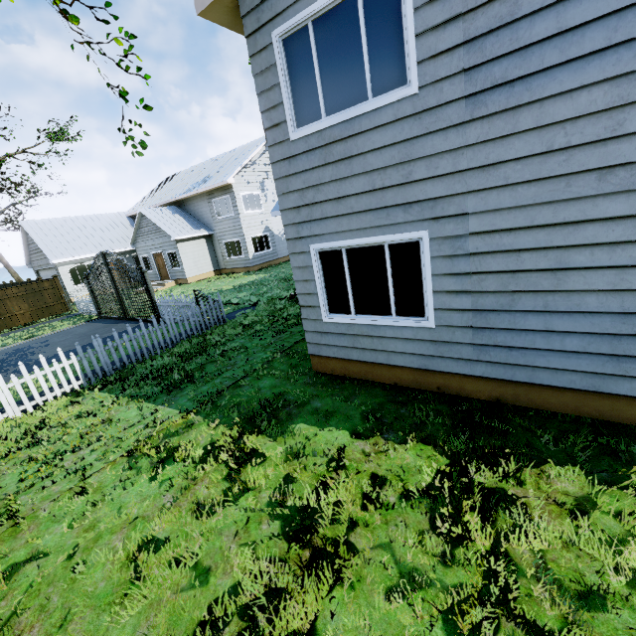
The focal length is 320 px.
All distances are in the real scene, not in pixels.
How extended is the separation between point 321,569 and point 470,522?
1.47 metres

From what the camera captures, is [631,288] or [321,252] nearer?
[631,288]

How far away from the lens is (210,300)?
11.0 metres

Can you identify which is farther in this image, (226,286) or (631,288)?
(226,286)

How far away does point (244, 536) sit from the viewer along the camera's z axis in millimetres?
3301

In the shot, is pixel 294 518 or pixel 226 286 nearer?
pixel 294 518

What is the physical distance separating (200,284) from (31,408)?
51.2 feet

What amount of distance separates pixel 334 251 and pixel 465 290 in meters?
2.11

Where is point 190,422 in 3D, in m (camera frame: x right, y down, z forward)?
(-2.24, 1.84, 5.57)

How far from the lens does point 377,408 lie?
498 centimetres

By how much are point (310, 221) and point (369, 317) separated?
187 centimetres

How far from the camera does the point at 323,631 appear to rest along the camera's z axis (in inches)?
95.5

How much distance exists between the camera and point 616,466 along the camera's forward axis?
3312 mm

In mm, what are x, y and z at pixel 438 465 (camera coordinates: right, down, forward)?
(1415, 1729, 3727)

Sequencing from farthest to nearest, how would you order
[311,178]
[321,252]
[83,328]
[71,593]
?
[83,328], [321,252], [311,178], [71,593]

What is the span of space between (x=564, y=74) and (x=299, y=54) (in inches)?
129

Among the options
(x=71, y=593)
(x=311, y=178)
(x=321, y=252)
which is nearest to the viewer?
(x=71, y=593)

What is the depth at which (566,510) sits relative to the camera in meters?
2.97

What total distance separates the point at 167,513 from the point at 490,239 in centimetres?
495

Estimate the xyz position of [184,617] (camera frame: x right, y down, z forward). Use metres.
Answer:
(-1.13, 2.53, 2.68)

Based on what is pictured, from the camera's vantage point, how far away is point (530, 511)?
9.93 feet

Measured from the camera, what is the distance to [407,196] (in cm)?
425

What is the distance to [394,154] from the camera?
4168 mm
